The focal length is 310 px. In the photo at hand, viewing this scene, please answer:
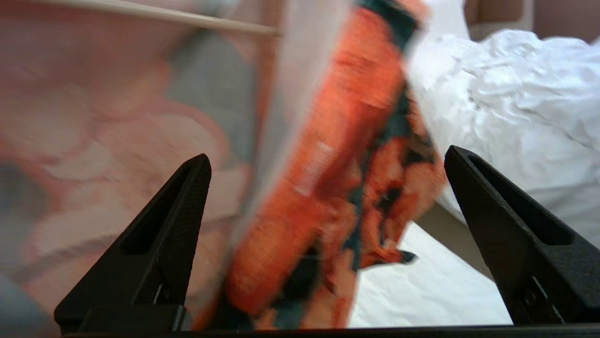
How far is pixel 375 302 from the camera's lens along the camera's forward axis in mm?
628

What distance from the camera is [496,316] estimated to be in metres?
0.55

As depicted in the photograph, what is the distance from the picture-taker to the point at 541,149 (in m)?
0.85

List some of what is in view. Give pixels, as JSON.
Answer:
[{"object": "shirt", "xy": [328, 187]}]

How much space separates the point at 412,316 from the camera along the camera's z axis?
585 millimetres

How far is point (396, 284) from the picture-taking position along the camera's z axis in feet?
2.15

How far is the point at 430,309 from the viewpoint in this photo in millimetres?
589

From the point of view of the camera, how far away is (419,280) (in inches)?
25.76

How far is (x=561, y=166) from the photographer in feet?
2.65
